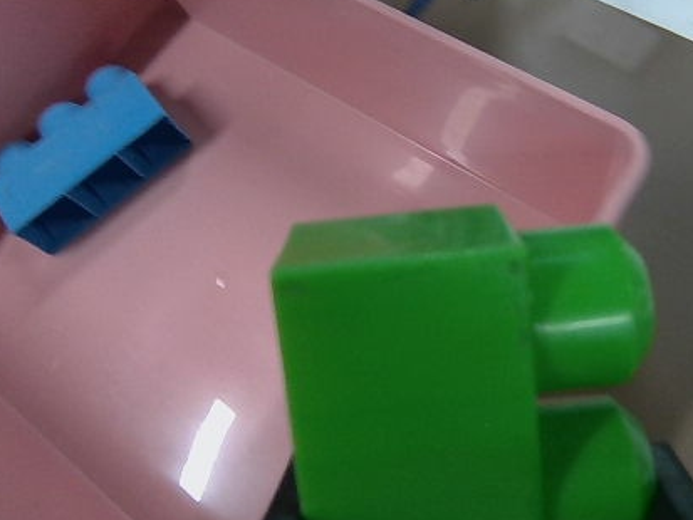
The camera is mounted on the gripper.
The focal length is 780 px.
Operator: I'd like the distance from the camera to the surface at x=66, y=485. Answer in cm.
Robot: 34.8
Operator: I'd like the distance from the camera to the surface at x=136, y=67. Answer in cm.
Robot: 43.3
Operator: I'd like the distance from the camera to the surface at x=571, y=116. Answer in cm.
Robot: 23.2
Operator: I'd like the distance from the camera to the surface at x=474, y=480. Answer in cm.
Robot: 12.4
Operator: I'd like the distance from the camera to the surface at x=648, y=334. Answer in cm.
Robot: 12.5
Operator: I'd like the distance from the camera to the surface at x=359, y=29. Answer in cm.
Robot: 28.7
